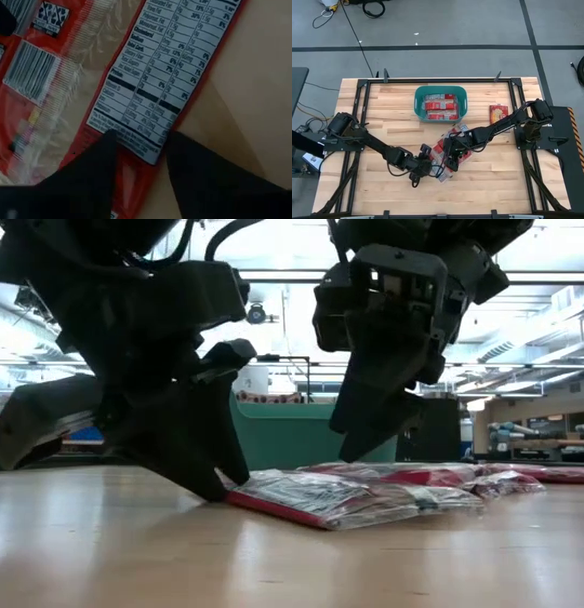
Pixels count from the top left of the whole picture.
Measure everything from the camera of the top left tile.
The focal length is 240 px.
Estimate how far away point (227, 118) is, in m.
0.098
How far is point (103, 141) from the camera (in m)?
0.091
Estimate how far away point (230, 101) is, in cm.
9.9
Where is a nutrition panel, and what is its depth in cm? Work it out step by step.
Position in the image: (146, 155)
Opposite edges: (132, 27), (206, 66)
Size in the image = √((206 − 132)² + (66 − 27)²) = 84 px
Actual size ≈ 4.0 cm
Depth = focal length × actual size ÷ size in the image = 240 × 4.0 ÷ 84 = 11.4 cm
